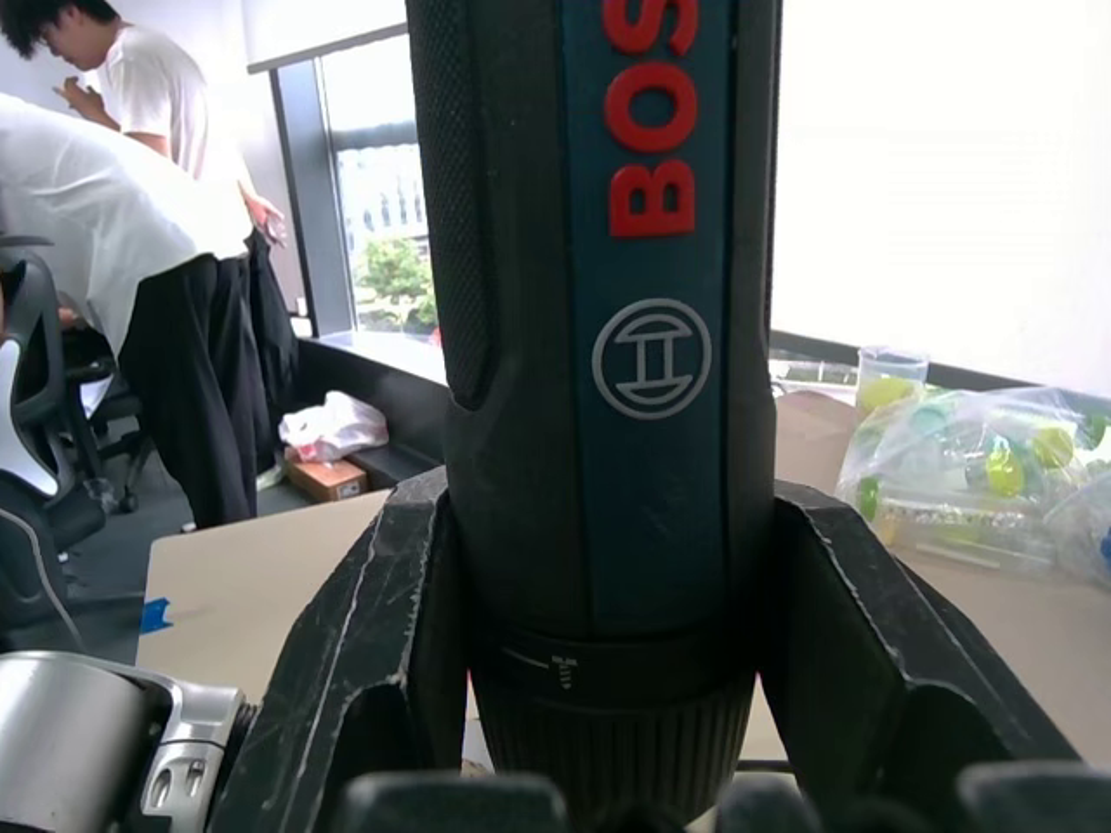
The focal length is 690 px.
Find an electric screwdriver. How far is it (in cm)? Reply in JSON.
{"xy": [599, 131], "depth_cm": 5.7}
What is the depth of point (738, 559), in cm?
7.3
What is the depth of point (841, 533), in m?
0.071
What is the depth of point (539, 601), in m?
0.071
